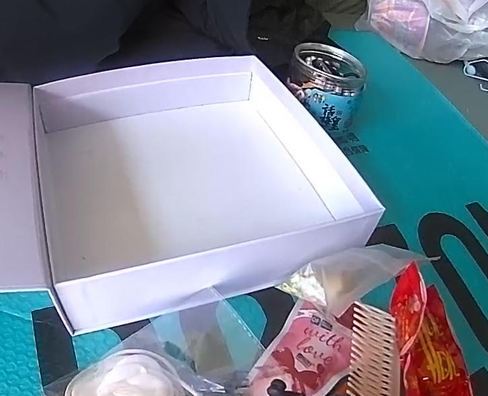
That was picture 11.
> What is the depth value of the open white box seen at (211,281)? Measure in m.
roughly 0.289m
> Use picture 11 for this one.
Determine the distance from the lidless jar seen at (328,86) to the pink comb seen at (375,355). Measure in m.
roughly 0.273m
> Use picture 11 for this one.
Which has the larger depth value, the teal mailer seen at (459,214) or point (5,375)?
the teal mailer seen at (459,214)
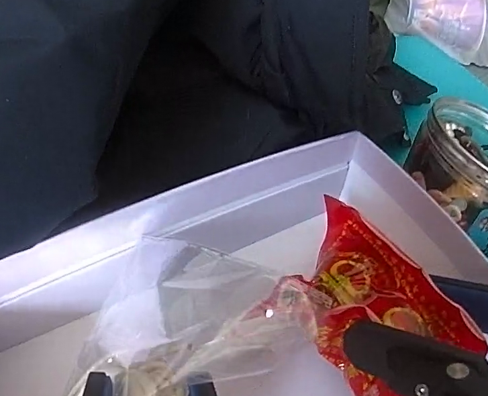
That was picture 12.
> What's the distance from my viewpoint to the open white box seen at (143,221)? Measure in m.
roughly 0.184m
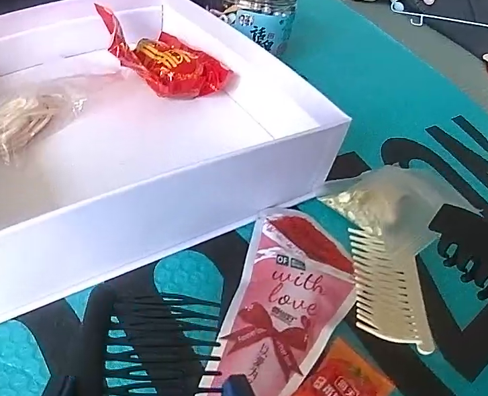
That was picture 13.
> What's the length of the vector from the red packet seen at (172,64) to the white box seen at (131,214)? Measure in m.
roughly 0.162m
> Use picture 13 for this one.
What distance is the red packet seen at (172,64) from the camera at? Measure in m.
roughly 0.308m
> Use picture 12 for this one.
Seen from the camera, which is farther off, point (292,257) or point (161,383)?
point (292,257)
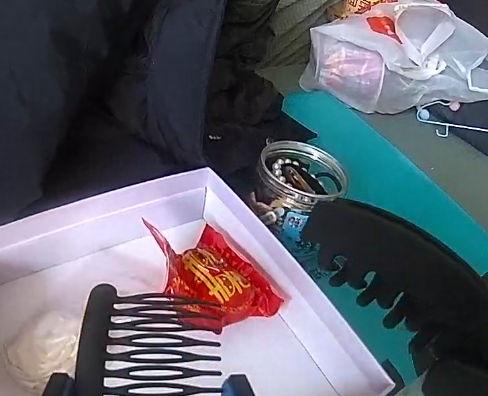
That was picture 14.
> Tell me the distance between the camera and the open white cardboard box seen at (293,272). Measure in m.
roughly 0.316m
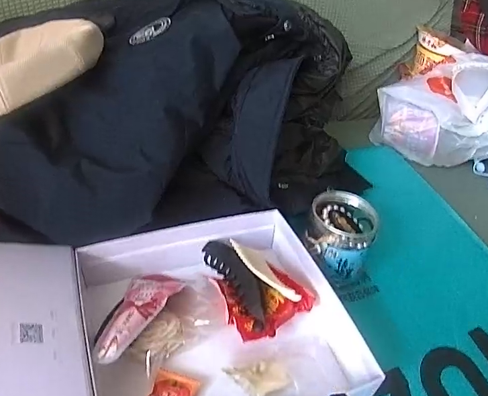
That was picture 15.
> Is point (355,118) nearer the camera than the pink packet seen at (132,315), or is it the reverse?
the pink packet seen at (132,315)
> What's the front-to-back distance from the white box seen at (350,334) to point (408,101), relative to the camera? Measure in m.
roughly 0.380m
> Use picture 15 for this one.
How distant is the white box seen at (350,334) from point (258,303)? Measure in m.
roughly 0.099m
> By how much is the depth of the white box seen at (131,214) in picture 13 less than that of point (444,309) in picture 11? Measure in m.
0.121m
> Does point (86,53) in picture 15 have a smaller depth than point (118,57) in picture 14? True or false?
false
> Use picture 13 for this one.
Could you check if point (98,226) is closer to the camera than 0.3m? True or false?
true
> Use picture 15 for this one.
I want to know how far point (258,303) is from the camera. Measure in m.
roughly 0.403m
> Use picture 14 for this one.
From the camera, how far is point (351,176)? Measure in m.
roughly 0.548m
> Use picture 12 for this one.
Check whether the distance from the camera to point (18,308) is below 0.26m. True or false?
true
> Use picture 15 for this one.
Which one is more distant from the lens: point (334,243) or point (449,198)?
point (449,198)
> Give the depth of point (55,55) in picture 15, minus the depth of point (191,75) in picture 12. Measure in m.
0.149m
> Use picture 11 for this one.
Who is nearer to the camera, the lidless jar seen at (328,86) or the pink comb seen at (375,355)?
the pink comb
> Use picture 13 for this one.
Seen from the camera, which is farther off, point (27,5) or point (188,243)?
point (27,5)
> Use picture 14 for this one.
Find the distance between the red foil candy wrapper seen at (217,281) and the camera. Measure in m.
roughly 0.312m
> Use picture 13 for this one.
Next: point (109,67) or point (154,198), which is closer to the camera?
point (154,198)
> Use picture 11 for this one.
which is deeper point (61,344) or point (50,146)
point (50,146)
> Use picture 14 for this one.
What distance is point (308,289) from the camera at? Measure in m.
roughly 0.306m
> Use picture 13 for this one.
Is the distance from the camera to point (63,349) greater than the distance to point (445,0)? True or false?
false
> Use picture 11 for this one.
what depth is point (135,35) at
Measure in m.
roughly 0.433m
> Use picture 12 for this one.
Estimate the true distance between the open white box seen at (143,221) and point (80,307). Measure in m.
roughly 0.057m
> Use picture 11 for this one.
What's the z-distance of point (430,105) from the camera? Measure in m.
roughly 0.609m
